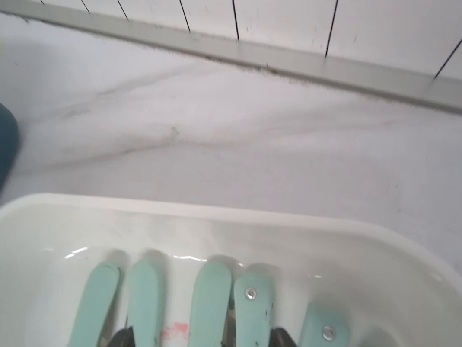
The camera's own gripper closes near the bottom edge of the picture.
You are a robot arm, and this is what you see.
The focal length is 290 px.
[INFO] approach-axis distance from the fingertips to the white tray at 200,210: 2.1 inches
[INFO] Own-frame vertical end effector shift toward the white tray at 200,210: Up
